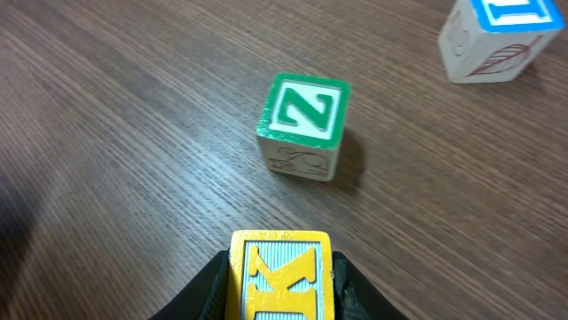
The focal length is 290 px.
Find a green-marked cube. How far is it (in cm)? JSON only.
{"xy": [300, 125], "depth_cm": 10.7}
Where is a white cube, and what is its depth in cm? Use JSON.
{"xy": [498, 31], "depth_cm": 11.4}
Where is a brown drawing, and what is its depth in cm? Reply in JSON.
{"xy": [508, 58], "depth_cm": 12.6}
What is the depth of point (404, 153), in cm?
13.2
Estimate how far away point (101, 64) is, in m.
0.174
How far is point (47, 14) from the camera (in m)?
0.200
